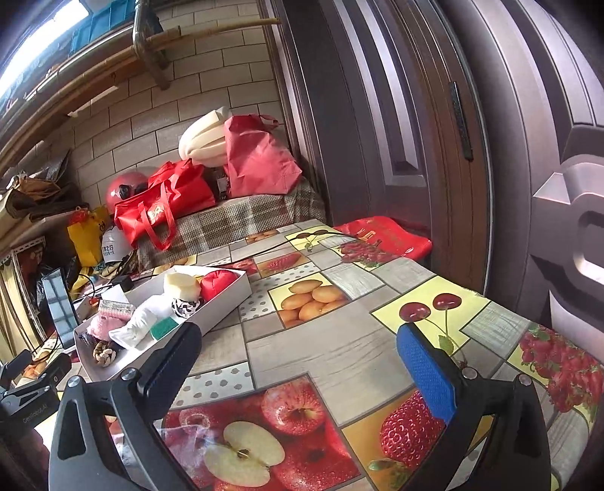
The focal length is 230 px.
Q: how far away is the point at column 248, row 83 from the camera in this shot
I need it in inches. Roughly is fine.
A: 38 in
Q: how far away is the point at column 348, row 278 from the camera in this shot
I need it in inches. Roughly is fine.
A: 14 in
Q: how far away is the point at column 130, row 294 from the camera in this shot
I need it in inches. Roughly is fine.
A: 16 in
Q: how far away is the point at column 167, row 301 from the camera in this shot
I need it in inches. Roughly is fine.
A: 15 in
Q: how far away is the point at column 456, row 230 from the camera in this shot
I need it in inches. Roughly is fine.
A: 15 in
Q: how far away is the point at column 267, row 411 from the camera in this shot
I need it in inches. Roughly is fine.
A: 7 in
